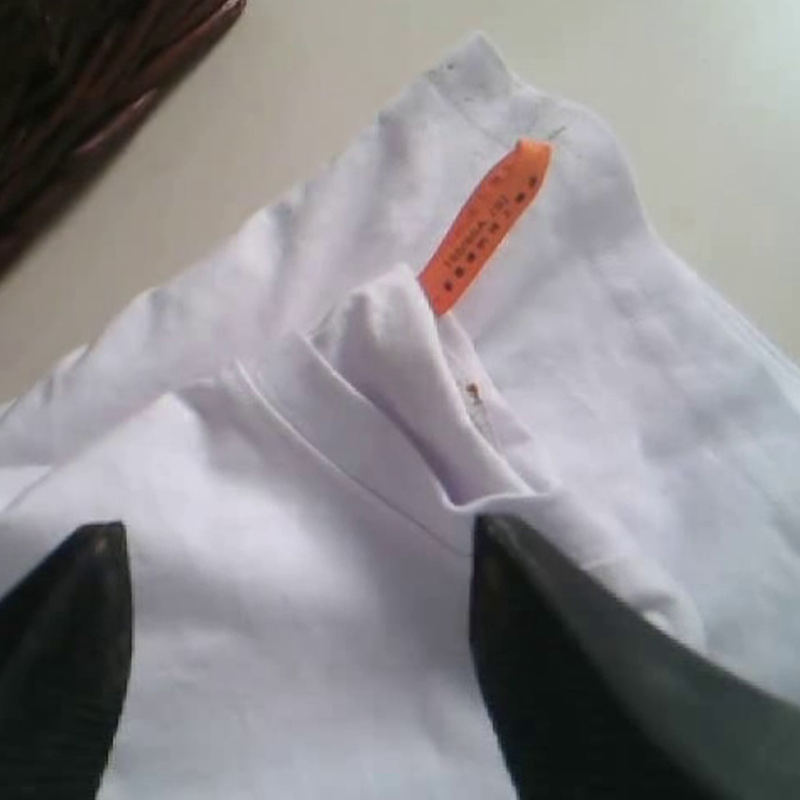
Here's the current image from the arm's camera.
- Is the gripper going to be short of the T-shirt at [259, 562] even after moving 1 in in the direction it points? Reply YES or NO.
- YES
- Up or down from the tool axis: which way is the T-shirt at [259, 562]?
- down
